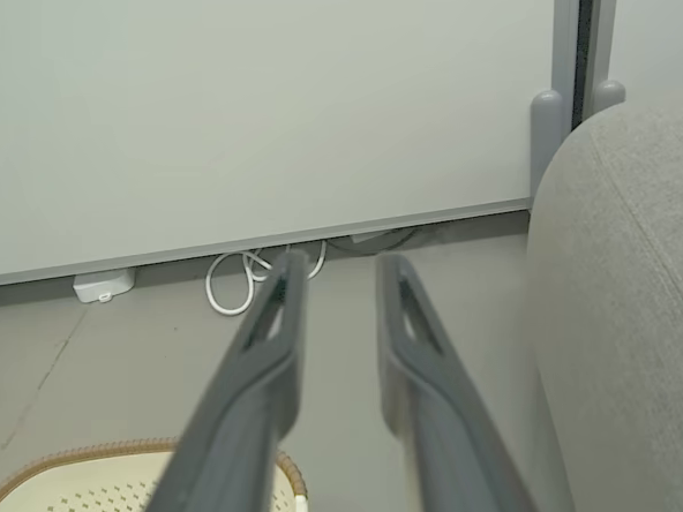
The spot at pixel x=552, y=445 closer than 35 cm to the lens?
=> no
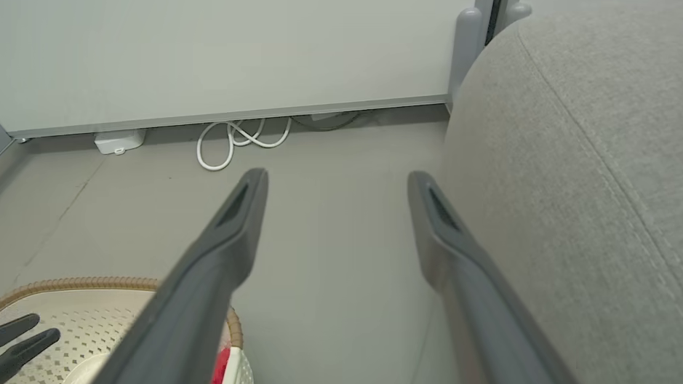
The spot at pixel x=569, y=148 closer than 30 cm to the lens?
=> yes
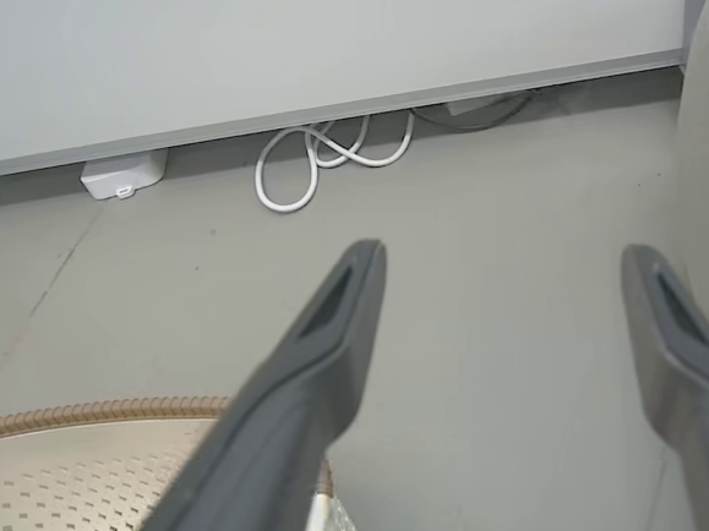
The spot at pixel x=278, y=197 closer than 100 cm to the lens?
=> yes
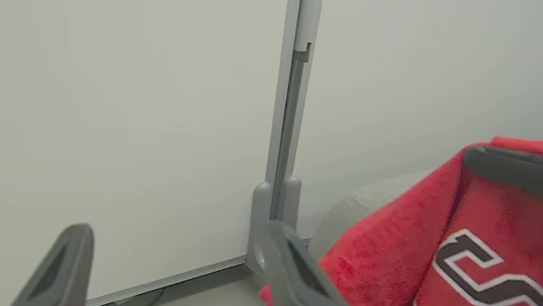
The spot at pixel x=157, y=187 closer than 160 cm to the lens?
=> yes
